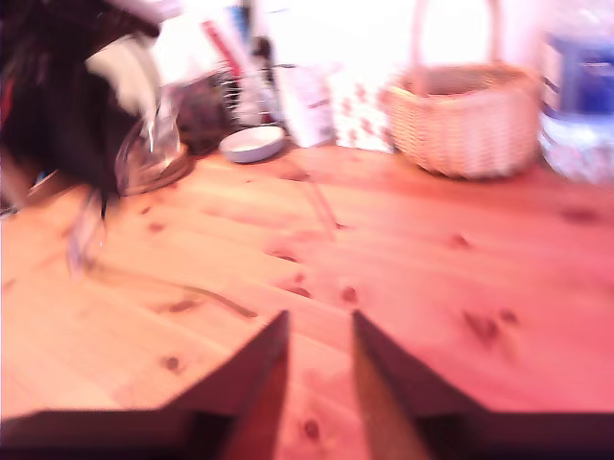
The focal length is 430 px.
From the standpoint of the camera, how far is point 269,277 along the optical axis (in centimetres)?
50.5

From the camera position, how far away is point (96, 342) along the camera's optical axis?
0.460m

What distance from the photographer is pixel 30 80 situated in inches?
9.89

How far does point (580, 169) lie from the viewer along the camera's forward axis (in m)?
0.555

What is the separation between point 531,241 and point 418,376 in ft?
1.459

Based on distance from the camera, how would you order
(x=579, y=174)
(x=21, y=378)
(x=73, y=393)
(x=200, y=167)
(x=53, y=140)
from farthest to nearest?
(x=200, y=167)
(x=579, y=174)
(x=21, y=378)
(x=73, y=393)
(x=53, y=140)

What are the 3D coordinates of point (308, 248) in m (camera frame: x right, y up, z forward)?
(-0.006, -0.020, 0.541)

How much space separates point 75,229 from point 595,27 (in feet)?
2.506

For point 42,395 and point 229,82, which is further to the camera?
point 229,82

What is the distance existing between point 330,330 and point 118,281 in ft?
0.983

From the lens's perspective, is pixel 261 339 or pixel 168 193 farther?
pixel 168 193

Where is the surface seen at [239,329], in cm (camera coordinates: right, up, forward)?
(-7.5, -9.8, 44.0)

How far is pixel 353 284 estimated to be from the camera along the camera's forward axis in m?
0.468

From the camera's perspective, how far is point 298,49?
802 millimetres

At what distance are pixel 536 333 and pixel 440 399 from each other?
340 millimetres

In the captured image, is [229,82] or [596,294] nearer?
[596,294]

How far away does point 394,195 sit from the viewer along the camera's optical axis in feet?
2.029

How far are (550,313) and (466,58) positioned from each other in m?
0.466

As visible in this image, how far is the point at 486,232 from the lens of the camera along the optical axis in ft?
1.655

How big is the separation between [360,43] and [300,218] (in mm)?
352

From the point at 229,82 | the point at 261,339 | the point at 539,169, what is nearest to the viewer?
the point at 261,339

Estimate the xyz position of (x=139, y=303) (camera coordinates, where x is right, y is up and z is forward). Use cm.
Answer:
(-20.2, -8.3, 50.6)

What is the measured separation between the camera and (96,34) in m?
0.315
